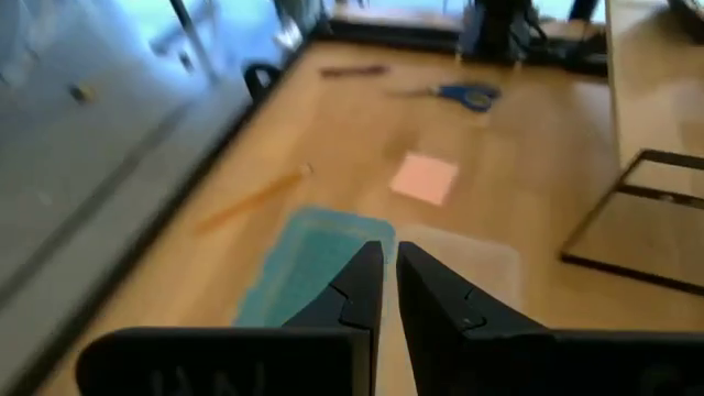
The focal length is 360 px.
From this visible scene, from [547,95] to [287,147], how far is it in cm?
44.3

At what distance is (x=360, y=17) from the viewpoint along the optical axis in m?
0.79

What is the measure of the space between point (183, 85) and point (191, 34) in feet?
2.22

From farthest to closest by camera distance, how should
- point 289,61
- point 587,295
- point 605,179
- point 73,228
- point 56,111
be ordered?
point 56,111 > point 73,228 > point 289,61 > point 605,179 > point 587,295

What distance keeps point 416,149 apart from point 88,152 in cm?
211.4

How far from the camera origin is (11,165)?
6.331ft

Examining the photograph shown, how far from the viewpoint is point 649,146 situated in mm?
310

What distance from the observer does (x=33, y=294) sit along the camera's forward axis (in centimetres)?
144.8

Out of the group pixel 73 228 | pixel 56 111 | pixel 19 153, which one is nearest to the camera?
pixel 73 228

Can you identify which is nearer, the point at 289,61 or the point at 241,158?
the point at 241,158

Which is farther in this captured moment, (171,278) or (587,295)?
(171,278)

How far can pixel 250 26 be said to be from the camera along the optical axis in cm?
265.3

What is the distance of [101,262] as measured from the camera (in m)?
1.51

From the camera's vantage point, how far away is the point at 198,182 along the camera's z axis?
20.95 inches

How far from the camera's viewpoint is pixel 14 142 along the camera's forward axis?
2060 mm

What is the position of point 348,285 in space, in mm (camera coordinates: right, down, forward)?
(-1, 18, 77)

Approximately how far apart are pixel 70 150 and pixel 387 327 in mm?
2321

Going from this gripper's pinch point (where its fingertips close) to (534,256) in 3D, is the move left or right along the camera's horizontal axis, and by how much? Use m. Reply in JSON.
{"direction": "right", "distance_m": 0.201}

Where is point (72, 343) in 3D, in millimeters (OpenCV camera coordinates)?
(-319, 159, 397)

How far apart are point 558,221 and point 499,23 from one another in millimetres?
382

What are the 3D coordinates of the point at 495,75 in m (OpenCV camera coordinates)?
(0.255, -0.230, 0.642)

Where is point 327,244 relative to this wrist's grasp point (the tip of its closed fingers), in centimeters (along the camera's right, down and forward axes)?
(-4.4, 3.3, 32.9)

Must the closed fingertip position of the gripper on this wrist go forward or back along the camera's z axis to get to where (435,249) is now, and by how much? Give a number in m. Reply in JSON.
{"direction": "forward", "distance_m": 0.317}

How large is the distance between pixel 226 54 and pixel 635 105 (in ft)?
8.48

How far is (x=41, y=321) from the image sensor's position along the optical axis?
1.38 meters

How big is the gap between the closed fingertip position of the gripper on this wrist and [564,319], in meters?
0.35

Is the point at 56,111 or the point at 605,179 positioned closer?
the point at 605,179
